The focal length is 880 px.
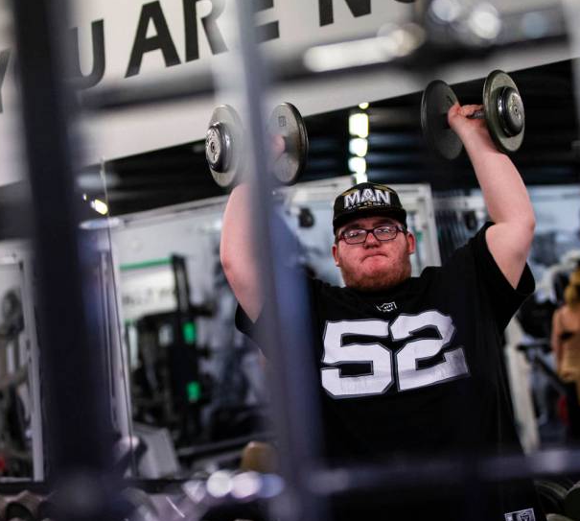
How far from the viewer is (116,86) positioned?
199 cm

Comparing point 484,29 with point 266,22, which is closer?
point 484,29

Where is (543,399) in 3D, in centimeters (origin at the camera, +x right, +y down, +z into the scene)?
(192, 105, 668)

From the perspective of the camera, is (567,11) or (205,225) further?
(205,225)

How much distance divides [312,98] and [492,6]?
0.74 m

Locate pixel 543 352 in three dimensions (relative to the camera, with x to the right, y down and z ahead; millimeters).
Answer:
(1743, 634, 6062)

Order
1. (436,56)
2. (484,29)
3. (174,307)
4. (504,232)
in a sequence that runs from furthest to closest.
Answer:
1. (174,307)
2. (484,29)
3. (504,232)
4. (436,56)

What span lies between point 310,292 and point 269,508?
1387mm

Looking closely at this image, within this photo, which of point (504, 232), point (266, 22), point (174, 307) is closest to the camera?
point (504, 232)

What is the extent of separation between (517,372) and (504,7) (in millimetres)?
3598

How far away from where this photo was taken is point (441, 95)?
2.04m

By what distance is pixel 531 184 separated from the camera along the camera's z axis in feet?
28.0

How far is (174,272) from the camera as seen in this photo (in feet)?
22.1

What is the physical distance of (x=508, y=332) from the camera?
5.87 metres

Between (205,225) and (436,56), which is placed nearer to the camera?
(436,56)

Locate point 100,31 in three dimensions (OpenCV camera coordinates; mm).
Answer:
(-776, -937, 3619)

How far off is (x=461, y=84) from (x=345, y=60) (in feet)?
4.39

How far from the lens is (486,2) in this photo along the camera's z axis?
286cm

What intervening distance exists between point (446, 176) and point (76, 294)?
57 centimetres

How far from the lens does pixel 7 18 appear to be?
2.68ft

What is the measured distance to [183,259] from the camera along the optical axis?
6.86m

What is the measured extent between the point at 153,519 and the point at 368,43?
5.07 feet

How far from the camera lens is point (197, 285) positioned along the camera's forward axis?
23.1ft
